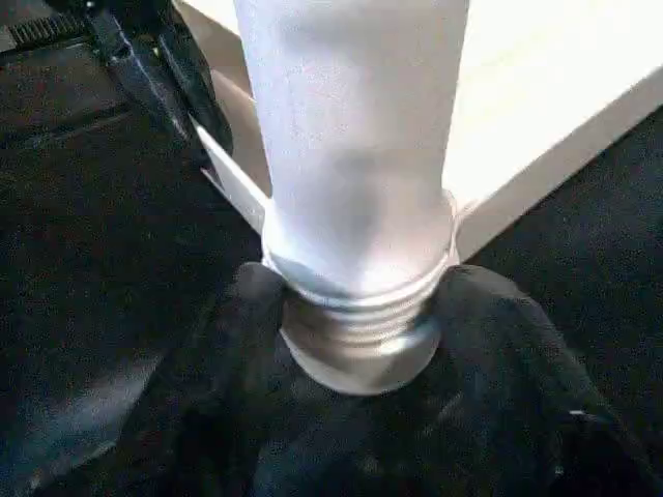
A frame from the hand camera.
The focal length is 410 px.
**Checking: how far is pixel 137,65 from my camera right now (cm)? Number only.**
16.4

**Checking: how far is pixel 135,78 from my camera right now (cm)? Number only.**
16.5

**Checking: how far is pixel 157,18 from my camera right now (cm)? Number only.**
17.8

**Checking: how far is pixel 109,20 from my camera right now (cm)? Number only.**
16.8

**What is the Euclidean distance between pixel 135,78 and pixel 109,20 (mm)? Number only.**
29

